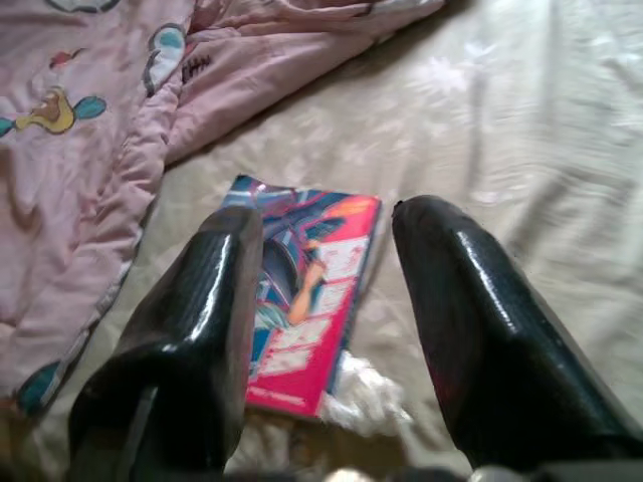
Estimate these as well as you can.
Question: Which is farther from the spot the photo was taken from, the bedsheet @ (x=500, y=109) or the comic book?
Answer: the bedsheet

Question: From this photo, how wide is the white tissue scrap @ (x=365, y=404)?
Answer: 5.1 cm

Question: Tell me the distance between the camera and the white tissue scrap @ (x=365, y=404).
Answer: 25.9 cm

